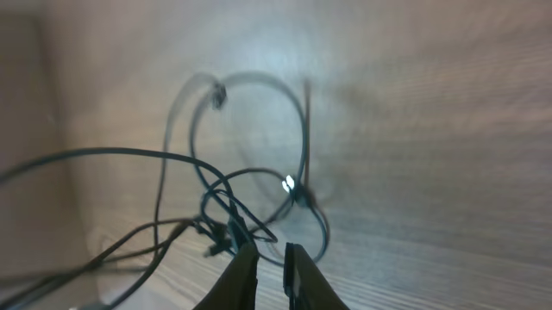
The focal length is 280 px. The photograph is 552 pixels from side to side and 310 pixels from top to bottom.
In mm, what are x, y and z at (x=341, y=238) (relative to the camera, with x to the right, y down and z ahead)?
(60, 76, 249)

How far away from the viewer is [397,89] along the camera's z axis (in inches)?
7.74

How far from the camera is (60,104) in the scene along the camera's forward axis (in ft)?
2.228

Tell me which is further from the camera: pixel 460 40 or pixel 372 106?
pixel 372 106

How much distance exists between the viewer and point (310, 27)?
0.229 meters

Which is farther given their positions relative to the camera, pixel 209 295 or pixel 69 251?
pixel 69 251

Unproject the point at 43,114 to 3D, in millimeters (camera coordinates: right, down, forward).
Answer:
(-596, -102, 718)

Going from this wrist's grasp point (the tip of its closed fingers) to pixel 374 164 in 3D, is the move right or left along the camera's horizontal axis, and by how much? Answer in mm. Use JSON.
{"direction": "right", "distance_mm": 79}

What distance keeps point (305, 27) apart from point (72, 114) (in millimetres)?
637

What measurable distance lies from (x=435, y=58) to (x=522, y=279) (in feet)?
0.487

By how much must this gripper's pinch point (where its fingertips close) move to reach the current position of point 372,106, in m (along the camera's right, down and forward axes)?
(0.075, -0.071, 0.116)

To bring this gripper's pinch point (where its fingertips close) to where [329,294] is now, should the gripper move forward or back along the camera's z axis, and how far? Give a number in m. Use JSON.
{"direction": "back", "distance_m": 0.035}

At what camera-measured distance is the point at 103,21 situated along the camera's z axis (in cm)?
45.8

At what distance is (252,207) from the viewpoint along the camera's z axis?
1.032ft

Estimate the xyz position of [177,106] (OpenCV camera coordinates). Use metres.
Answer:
(-0.127, -0.063, 0.370)

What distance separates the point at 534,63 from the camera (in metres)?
0.151

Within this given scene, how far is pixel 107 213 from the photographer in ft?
2.023

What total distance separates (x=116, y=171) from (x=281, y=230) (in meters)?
0.399

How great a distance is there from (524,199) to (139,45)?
1.493 ft

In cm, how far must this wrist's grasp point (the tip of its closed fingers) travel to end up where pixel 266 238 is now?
22.1

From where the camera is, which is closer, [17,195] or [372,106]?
[372,106]

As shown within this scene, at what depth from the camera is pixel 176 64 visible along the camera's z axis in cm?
35.4

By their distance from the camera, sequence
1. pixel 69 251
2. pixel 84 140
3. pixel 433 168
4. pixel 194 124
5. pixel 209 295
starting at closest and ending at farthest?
1. pixel 209 295
2. pixel 433 168
3. pixel 194 124
4. pixel 84 140
5. pixel 69 251

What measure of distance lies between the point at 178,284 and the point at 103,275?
1.303 feet

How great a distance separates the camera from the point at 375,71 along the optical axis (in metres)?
0.204

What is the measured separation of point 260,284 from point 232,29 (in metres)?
0.287

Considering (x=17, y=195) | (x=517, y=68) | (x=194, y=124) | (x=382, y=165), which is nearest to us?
(x=517, y=68)
